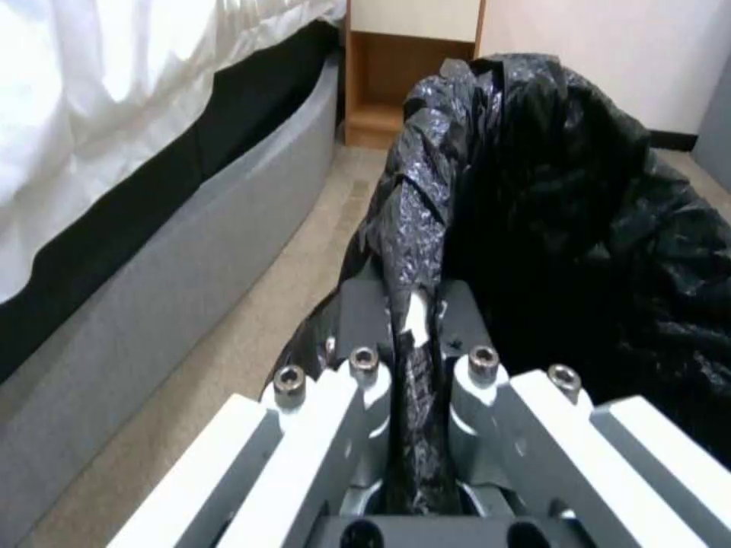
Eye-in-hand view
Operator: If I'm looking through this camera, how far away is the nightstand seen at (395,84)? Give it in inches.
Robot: 57.2 in.
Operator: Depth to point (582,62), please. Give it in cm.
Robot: 131.2 cm.
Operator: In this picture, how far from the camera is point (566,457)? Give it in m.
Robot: 0.063 m.
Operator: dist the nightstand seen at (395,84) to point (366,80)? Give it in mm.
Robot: 119 mm.
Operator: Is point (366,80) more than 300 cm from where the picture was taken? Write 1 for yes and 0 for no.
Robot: 0
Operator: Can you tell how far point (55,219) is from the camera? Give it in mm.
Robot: 328 mm.
